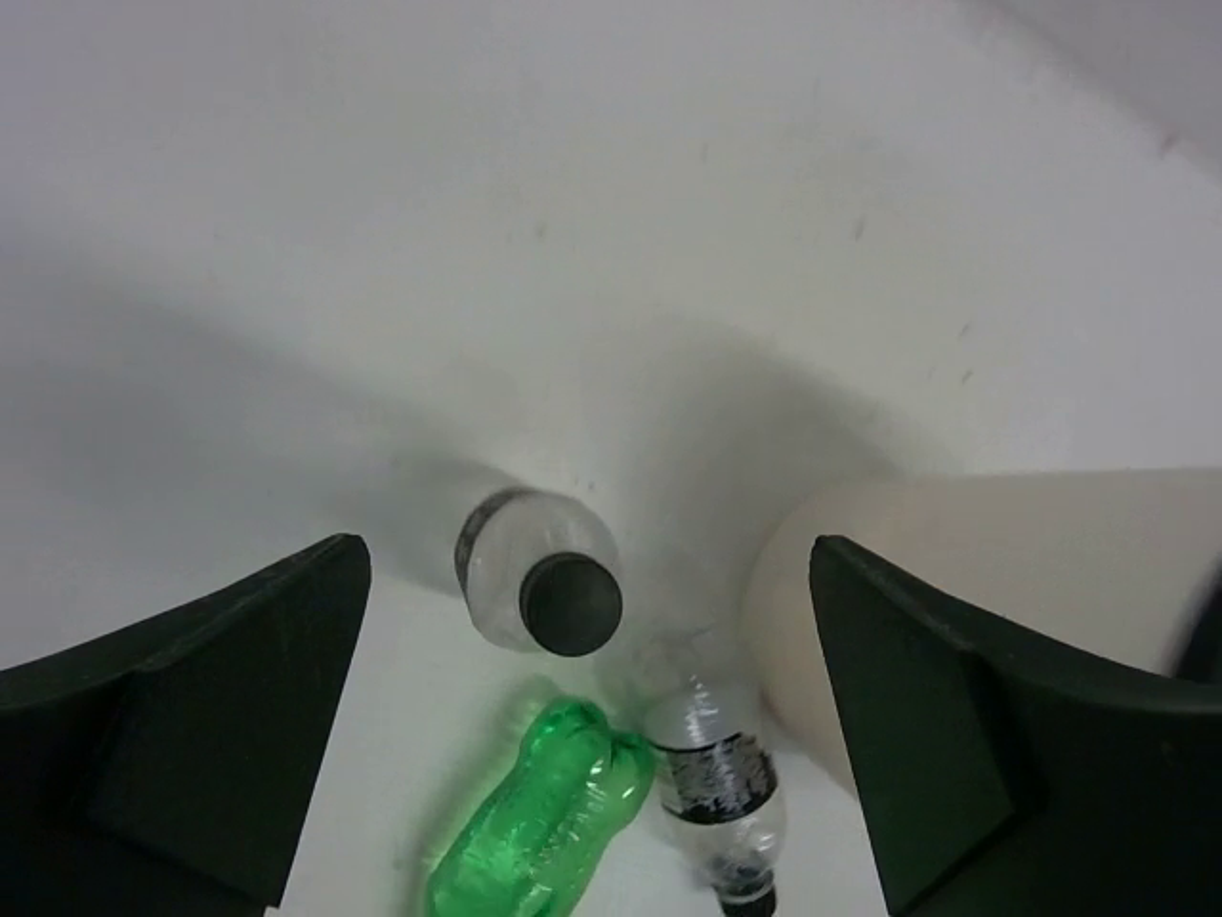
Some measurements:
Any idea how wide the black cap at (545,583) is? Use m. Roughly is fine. 0.03 m or so.
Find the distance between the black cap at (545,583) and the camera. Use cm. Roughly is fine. 23 cm.
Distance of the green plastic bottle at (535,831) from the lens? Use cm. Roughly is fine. It's about 32 cm away.
